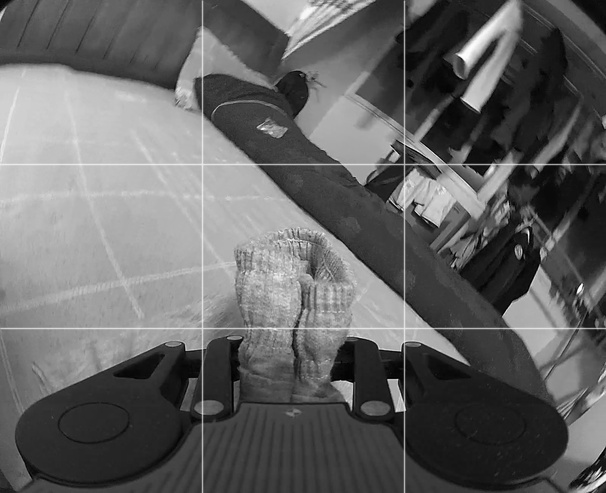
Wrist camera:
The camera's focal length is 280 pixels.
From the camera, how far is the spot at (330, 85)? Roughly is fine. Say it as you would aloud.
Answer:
two hundred eight centimetres
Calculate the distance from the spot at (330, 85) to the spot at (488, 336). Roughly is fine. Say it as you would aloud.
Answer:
two hundred twenty-seven centimetres
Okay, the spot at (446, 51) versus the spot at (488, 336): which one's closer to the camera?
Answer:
the spot at (488, 336)
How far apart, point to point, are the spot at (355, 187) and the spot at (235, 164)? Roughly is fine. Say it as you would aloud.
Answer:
forty-eight centimetres
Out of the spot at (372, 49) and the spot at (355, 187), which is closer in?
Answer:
the spot at (355, 187)
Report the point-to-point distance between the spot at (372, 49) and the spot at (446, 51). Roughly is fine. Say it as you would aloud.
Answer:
eighty-nine centimetres
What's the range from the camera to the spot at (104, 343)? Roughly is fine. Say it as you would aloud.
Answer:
nineteen centimetres
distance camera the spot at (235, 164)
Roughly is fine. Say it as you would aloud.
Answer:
seventy-two centimetres
